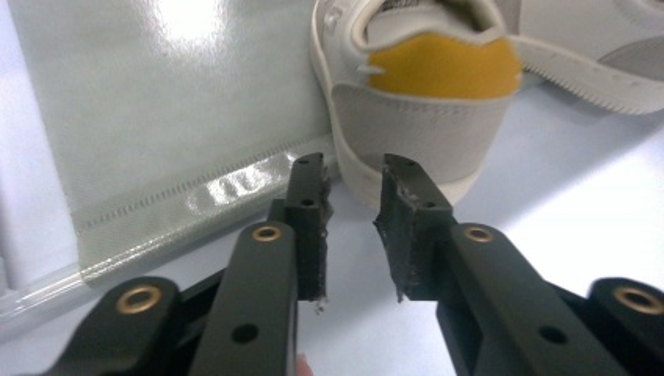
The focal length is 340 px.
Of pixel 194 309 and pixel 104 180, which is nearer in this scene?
pixel 194 309

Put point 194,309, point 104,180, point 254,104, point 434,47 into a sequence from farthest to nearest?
1. point 254,104
2. point 104,180
3. point 434,47
4. point 194,309

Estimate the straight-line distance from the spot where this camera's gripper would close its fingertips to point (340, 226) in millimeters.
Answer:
49

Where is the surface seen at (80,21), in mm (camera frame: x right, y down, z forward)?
(-137, -91, 184)

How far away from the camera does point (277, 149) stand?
164 mm

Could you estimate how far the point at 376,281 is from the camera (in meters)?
0.143

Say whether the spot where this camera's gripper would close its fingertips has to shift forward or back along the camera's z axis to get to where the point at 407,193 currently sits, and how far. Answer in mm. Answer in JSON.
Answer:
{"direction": "back", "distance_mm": 28}

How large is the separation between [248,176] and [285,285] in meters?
0.102

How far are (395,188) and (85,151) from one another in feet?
0.465

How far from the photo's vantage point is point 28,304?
0.376 ft

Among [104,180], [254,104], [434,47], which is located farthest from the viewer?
[254,104]

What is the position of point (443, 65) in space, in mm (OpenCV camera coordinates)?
(31, -35, 95)

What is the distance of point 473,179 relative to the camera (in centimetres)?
12.8

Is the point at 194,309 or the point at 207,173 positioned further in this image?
the point at 207,173

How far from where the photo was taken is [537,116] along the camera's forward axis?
201mm

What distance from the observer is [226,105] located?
0.171 meters

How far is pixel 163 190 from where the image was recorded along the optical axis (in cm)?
14.6

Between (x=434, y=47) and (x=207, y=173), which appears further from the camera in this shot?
(x=207, y=173)

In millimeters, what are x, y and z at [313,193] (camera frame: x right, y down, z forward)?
(-4, 1, 83)

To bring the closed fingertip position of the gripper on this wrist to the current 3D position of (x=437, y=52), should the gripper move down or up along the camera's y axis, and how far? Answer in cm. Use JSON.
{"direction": "up", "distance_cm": 3.3}

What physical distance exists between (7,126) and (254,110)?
10.8 centimetres

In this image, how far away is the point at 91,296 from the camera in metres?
0.125

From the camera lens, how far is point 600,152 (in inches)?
7.65

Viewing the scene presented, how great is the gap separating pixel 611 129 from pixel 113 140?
0.274 metres

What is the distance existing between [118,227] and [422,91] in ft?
0.412

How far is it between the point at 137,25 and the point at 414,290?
204 millimetres

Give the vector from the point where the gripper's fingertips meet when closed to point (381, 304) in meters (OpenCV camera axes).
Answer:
(0.015, 0.052, 0.031)
